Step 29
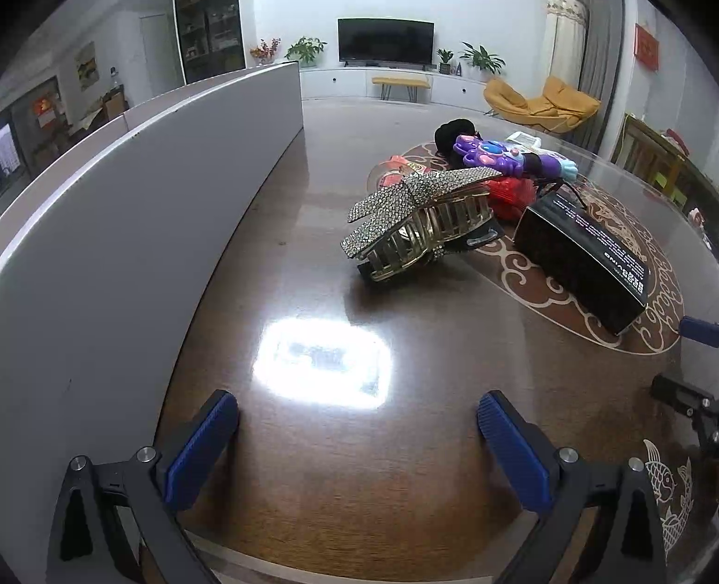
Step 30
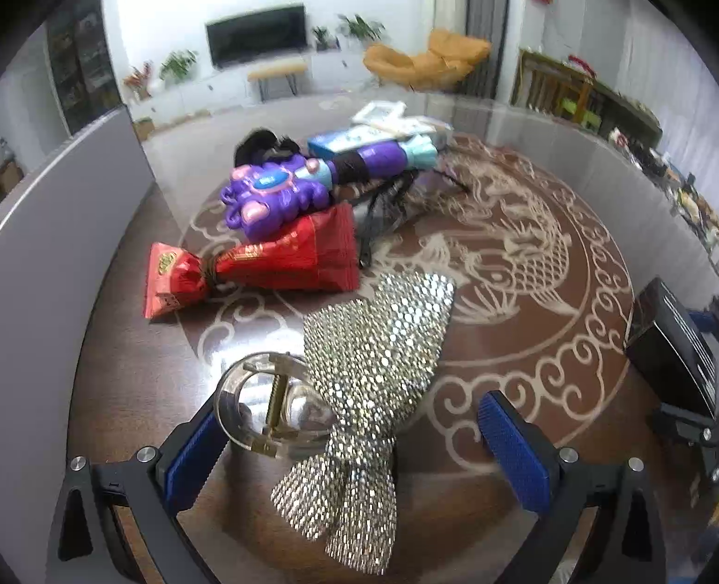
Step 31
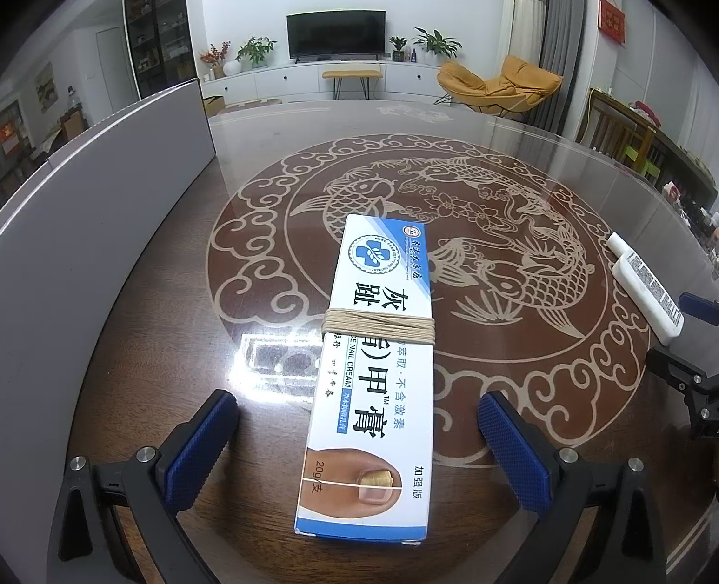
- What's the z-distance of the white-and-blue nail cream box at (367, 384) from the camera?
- Around 0.094 metres.
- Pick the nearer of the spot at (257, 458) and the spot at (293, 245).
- The spot at (257, 458).
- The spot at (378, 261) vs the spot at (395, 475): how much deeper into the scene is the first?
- Around 0.054 metres.
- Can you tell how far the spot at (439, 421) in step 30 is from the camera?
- Around 0.109 metres.
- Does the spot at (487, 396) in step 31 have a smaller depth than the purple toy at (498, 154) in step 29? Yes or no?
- Yes.
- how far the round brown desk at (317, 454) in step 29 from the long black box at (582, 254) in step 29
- Around 0.182 metres.
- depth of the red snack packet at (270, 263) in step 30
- Around 0.131 metres.
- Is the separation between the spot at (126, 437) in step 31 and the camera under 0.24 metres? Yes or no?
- Yes.
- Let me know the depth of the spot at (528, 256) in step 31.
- Around 0.175 metres.
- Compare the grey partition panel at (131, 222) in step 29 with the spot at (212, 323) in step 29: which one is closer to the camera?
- The grey partition panel at (131, 222) in step 29.
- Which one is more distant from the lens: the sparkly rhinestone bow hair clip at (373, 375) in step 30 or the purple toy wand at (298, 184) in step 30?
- The purple toy wand.
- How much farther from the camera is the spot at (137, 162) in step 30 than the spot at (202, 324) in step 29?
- 0.053 metres.
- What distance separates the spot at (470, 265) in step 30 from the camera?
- Around 0.163 metres.
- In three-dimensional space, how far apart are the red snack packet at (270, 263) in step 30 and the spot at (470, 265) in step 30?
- Around 0.112 metres.
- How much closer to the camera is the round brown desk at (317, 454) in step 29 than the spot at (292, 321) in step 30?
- 0.037 metres.
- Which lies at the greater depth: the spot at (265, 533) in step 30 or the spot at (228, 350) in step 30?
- The spot at (228, 350) in step 30.
